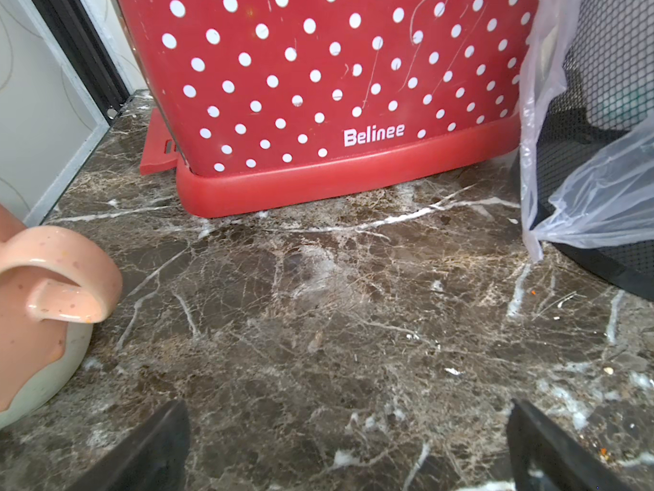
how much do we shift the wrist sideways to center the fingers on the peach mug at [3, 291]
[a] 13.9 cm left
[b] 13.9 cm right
[a] 13.9 cm left
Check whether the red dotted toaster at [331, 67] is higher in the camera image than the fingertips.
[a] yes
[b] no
[a] yes
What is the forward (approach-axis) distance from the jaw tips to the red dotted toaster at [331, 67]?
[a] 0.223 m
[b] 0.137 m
[b] 0.137 m
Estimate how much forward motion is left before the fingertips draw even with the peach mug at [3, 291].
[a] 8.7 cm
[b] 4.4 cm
[b] 4.4 cm
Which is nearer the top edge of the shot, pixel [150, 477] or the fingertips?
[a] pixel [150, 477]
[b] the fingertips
[b] the fingertips
